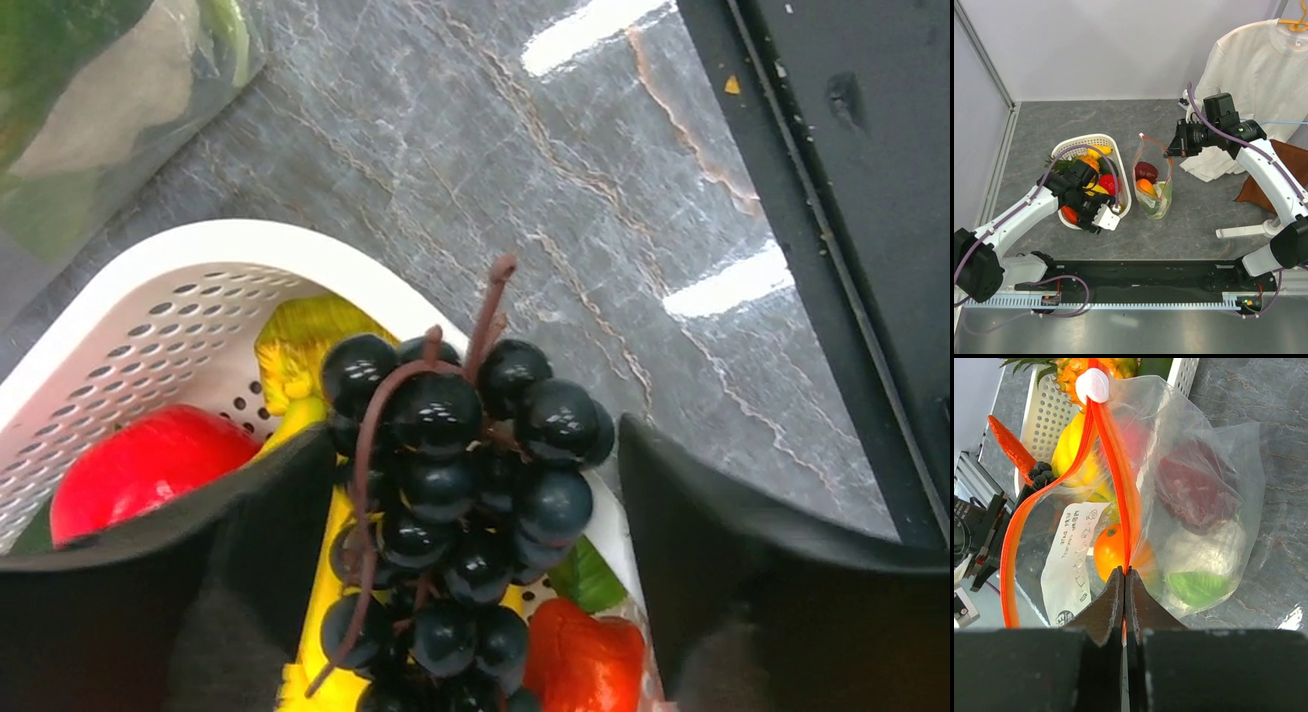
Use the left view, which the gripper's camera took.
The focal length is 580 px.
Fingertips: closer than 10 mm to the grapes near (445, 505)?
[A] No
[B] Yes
[A] No
